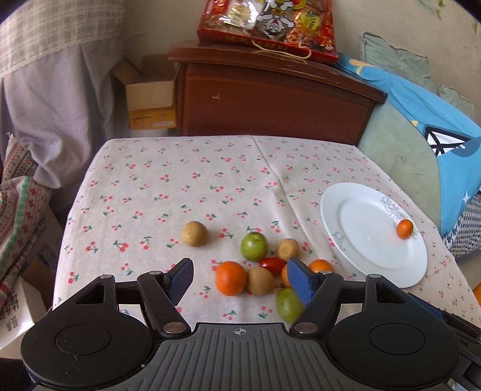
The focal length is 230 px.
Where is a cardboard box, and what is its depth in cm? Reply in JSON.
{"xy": [150, 99], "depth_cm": 46.9}
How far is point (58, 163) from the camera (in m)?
0.348
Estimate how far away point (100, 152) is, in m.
0.326
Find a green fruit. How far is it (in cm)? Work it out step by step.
Location: (254, 245)
Opposite edges: (254, 231), (254, 261)
Size in the image = 261 - 231 = 30 px
Real size ≈ 3.0 cm
Depth = focal length * real size / size in the image = 230 * 3.0 / 30 = 23.0 cm
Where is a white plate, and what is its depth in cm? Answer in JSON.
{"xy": [375, 240], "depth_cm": 27.9}
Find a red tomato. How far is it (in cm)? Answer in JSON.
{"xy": [272, 265], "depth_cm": 21.7}
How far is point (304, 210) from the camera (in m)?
0.306
